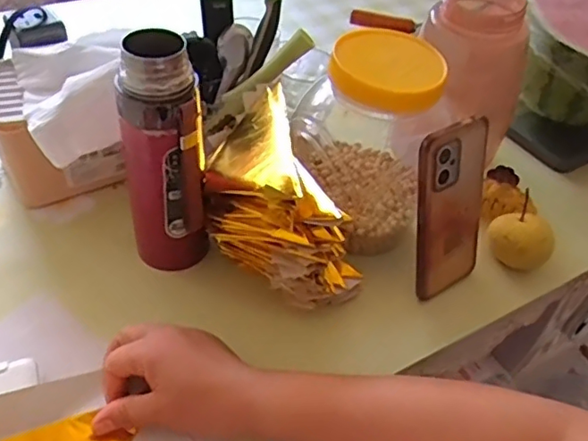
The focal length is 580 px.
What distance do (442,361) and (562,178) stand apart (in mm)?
294

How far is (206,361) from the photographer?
404 millimetres

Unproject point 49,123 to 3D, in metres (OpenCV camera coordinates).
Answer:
(-0.204, -0.081, 0.484)

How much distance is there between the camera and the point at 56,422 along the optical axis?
427mm

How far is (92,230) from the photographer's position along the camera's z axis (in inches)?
21.89

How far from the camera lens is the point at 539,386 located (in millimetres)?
848

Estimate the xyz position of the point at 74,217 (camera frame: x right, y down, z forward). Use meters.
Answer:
(-0.216, -0.003, 0.570)

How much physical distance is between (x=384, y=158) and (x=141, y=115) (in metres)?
0.269

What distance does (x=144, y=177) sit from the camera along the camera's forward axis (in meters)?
0.475

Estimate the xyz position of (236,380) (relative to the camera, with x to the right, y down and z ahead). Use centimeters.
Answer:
(-3.9, 10.9, 39.5)

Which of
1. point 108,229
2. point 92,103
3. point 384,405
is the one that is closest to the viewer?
point 384,405

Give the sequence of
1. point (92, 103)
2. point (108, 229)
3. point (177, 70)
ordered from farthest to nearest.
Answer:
point (108, 229) → point (92, 103) → point (177, 70)

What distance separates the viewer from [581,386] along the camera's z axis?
0.836 m

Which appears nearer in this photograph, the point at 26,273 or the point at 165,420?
the point at 165,420

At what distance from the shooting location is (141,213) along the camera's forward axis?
0.512m

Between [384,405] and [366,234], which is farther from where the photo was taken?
[366,234]

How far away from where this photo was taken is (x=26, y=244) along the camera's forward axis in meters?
0.557

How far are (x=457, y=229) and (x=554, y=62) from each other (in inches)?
9.52

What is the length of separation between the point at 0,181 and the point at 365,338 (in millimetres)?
412

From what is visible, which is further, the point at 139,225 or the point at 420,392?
the point at 139,225

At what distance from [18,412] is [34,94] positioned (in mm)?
295

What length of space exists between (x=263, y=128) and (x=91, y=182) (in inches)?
8.22

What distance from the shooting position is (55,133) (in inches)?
19.15
